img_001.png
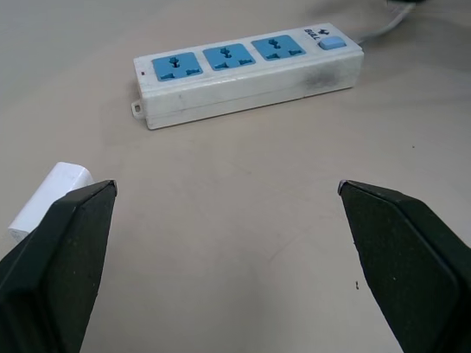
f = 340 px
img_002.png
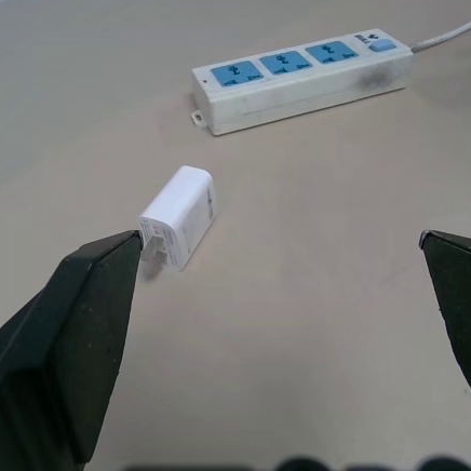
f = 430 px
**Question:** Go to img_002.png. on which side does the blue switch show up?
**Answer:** Right

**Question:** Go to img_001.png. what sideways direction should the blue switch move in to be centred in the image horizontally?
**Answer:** Left

